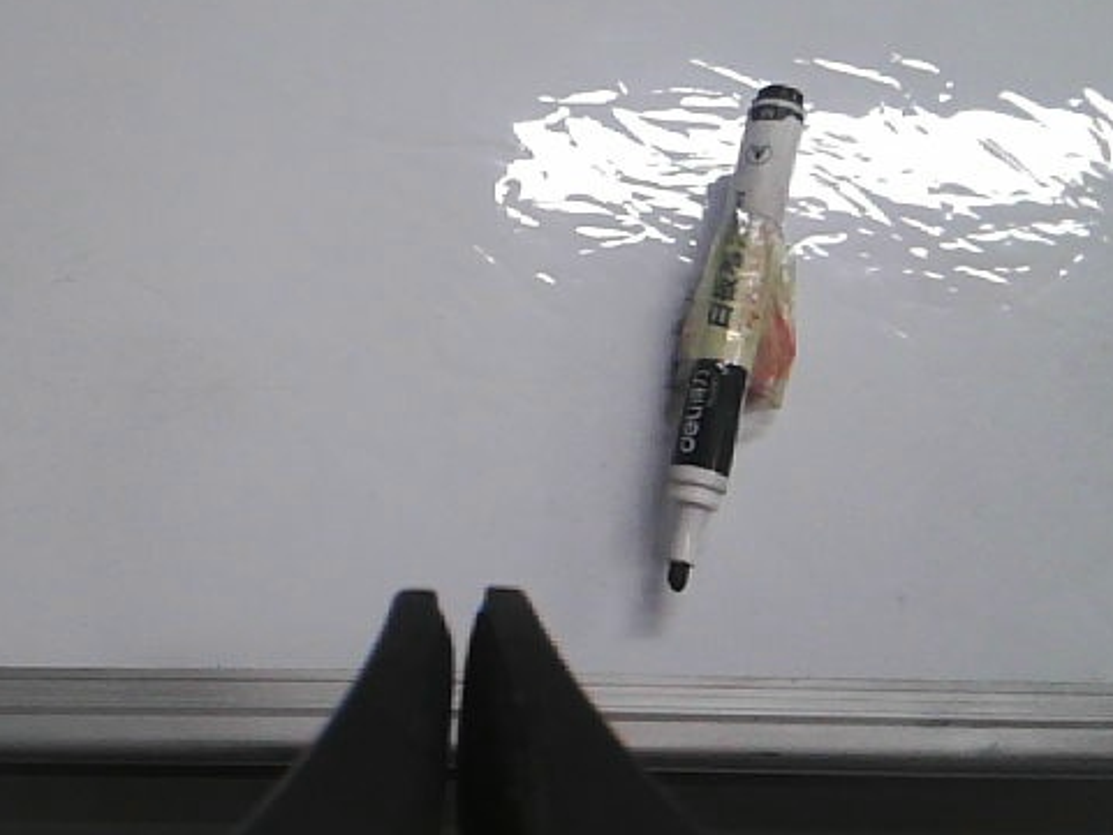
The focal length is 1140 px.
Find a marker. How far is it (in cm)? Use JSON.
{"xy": [732, 301], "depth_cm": 29.0}
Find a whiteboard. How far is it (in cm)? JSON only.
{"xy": [209, 209], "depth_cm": 32.0}
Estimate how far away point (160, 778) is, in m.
0.271
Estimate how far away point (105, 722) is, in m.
0.271
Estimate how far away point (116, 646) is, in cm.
28.0
